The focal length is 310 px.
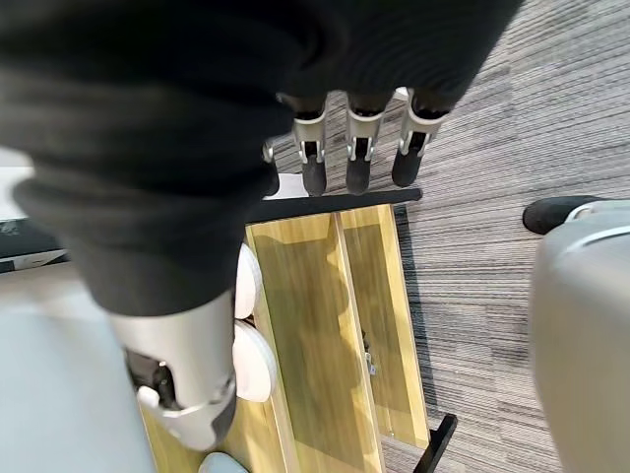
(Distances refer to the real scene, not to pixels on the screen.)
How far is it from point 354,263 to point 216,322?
0.633 metres

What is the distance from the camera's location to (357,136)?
159mm

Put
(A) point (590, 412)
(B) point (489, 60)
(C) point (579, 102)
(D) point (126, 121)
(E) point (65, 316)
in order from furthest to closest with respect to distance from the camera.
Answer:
(B) point (489, 60) → (C) point (579, 102) → (E) point (65, 316) → (A) point (590, 412) → (D) point (126, 121)

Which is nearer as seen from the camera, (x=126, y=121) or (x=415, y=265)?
(x=126, y=121)

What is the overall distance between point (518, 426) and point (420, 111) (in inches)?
28.81

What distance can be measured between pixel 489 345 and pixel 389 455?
46.2 cm

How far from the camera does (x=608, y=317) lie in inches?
5.36

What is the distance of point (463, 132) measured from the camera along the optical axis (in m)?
0.577

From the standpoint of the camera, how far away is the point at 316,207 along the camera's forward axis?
404 mm

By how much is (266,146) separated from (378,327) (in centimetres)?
65.5

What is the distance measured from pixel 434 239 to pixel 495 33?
63.7 cm

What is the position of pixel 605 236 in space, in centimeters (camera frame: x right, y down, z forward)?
(18.6, -1.0, 18.6)

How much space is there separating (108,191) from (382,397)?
76.7cm

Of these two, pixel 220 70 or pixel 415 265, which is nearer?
pixel 220 70

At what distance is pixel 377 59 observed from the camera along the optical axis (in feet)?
0.207

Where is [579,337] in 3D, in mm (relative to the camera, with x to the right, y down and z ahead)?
(133, 41, 147)

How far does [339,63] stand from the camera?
0.208 ft

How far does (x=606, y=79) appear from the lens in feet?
1.432

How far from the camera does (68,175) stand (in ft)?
0.133

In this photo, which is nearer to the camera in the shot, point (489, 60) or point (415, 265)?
point (489, 60)

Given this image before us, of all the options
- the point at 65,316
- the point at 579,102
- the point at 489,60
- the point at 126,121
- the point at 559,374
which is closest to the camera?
the point at 126,121

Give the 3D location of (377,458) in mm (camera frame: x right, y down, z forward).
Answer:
(123, 343, 510)

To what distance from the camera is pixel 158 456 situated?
459mm
